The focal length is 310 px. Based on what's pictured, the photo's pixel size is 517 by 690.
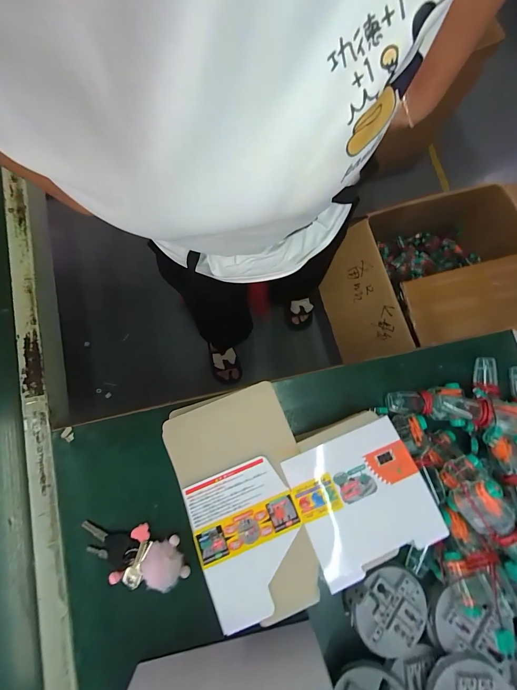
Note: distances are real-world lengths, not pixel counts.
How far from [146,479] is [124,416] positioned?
0.10 meters

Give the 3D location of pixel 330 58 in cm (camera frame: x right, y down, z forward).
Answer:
(3.3, -12.9, 14.0)

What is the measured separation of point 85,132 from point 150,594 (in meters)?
0.54

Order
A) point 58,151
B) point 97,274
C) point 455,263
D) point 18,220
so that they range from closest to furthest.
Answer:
point 58,151
point 18,220
point 455,263
point 97,274

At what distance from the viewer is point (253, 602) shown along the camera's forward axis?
0.47 m

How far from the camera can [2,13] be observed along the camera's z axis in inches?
4.74

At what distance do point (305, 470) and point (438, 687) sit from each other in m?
0.30

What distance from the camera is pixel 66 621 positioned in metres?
0.43

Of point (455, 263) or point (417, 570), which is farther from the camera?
point (455, 263)

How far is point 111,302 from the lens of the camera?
1.43 meters

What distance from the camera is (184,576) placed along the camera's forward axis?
440 millimetres

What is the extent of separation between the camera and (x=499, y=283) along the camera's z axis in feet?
3.04

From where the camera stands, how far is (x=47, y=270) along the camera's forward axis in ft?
1.86

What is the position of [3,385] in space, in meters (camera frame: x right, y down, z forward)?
(-0.800, 0.128, 0.976)

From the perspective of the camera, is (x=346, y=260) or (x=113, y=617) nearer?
(x=113, y=617)

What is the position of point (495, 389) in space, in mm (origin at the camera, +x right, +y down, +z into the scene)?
(376, 71, 494)

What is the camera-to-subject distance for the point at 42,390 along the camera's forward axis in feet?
1.63

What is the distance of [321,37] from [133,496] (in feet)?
1.76

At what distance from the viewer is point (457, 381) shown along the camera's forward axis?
0.51 metres

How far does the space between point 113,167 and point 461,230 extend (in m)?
1.41

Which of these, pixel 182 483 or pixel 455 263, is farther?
pixel 455 263

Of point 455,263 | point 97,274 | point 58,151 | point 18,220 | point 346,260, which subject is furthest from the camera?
point 97,274

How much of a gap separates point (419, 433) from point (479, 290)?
695 millimetres
